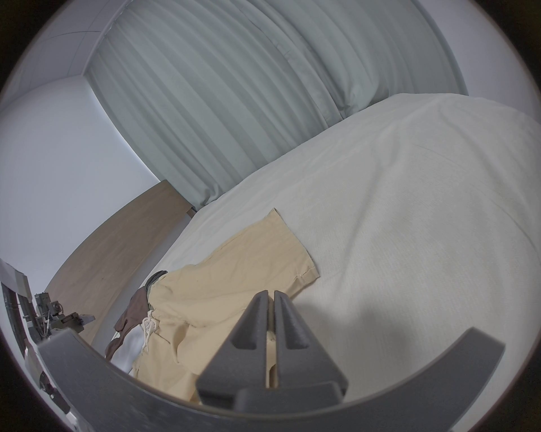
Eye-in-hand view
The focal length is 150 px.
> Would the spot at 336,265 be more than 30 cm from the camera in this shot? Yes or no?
No
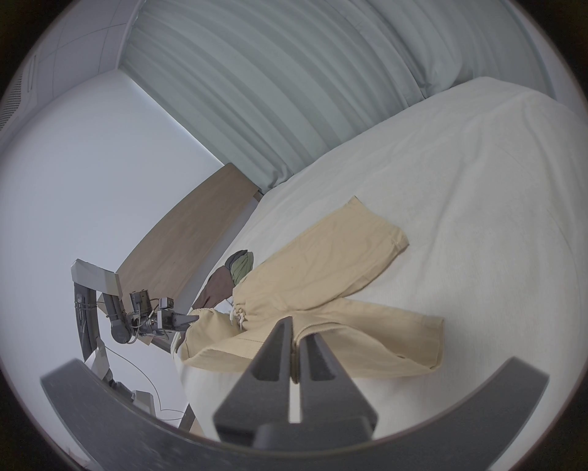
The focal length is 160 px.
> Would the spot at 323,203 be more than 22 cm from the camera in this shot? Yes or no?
Yes
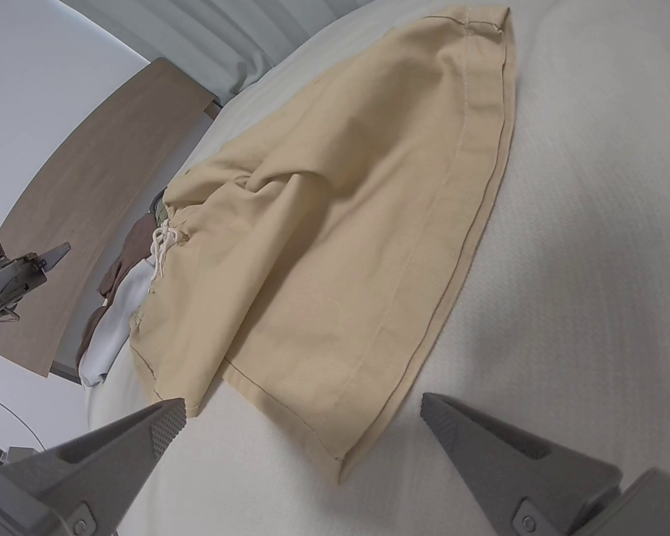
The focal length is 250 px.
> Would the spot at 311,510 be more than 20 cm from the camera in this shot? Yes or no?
No
